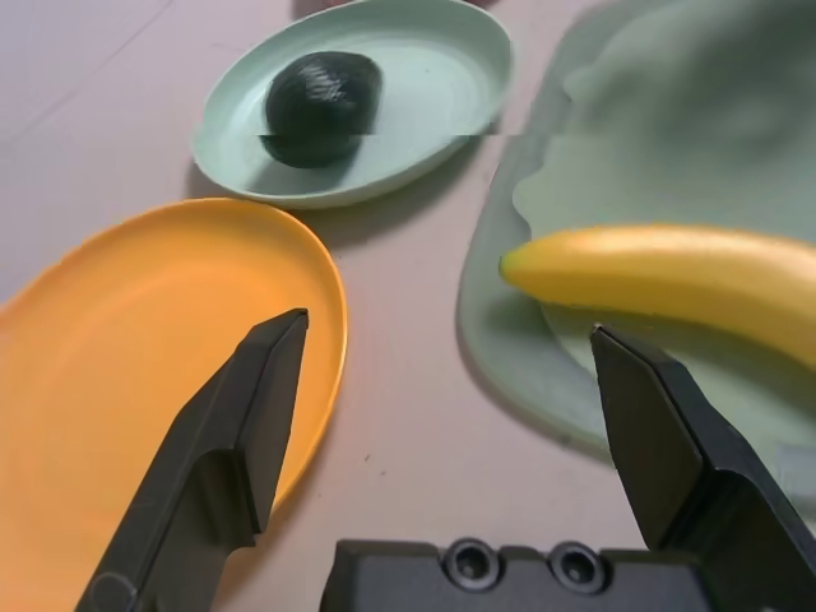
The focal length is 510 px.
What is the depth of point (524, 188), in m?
0.255
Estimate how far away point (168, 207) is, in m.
0.277
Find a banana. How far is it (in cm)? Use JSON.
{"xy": [743, 283], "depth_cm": 16.1}
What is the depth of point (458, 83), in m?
0.311
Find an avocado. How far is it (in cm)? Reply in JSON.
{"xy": [324, 96], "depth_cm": 25.9}
